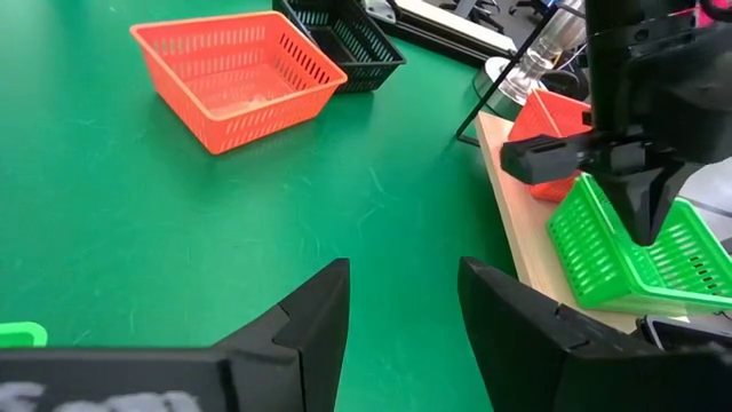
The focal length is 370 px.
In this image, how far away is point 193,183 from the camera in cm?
29.1

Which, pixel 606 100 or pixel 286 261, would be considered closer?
pixel 606 100

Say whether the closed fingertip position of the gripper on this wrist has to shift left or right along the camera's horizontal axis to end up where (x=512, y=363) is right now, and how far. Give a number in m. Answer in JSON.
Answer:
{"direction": "right", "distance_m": 0.019}

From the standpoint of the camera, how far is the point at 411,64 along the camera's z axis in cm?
53.6

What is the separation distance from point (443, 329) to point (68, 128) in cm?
33.0

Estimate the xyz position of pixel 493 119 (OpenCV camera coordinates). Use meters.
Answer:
(0.151, -0.106, 0.439)

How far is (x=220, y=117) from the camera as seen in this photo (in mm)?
278

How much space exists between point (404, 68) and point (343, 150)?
0.22 metres

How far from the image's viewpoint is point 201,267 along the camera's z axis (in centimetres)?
25.6

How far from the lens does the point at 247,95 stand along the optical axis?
1.213 ft

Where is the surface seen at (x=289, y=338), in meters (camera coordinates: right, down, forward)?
(-0.012, 0.021, 0.060)

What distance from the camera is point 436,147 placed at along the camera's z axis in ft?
1.45

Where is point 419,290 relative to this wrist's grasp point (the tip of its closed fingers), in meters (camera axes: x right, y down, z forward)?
(0.035, 0.050, 0.206)

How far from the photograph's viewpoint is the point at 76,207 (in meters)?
0.25

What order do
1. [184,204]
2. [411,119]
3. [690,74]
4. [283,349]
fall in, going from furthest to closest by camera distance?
[411,119] → [184,204] → [690,74] → [283,349]

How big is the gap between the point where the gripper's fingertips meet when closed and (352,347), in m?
0.18

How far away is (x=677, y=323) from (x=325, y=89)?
325 mm

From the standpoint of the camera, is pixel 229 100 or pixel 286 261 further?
pixel 229 100

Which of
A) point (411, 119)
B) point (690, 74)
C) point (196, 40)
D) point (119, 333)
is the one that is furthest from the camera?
point (411, 119)

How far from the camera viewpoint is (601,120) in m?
0.24

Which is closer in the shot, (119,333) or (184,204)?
(119,333)

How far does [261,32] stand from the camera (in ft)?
1.24

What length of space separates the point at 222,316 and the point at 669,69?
30.4 cm

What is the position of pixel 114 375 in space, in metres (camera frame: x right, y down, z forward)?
(-0.024, 0.016, 0.035)

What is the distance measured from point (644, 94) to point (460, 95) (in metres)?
0.34

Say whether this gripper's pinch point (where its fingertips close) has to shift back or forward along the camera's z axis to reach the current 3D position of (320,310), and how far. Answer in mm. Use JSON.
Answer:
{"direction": "back", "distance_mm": 39}

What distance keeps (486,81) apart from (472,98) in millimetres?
30
